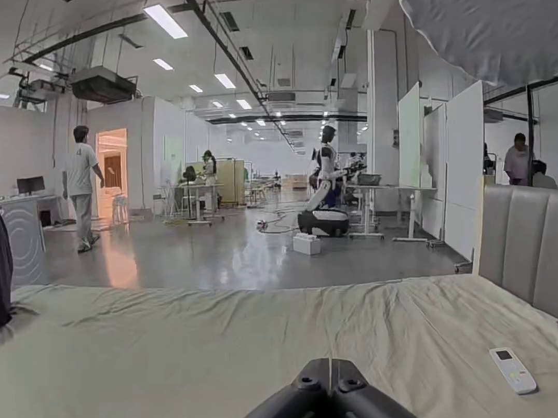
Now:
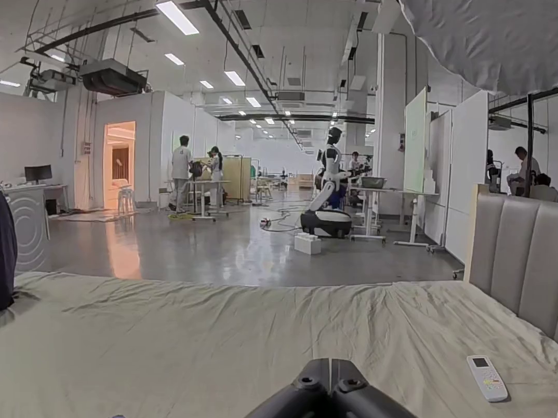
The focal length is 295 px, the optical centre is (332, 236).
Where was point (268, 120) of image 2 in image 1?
[259, 121]
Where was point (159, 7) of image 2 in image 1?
[147, 11]
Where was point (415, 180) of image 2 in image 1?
[411, 175]
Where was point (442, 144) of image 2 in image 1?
[437, 138]
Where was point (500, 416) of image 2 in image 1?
[530, 407]
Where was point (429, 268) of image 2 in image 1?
[429, 263]
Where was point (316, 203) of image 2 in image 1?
[313, 203]
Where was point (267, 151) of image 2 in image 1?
[259, 153]
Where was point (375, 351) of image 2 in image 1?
[397, 350]
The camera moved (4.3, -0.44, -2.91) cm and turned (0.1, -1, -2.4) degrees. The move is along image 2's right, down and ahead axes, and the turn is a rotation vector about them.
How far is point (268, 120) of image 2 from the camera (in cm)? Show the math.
In image 1: (259, 121)
Lens distortion: too large to triangulate
Estimated depth ≈ 613.9 cm
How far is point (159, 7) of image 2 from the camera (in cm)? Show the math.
In image 1: (147, 11)
Lens distortion: too large to triangulate
Estimated depth ≈ 290.8 cm
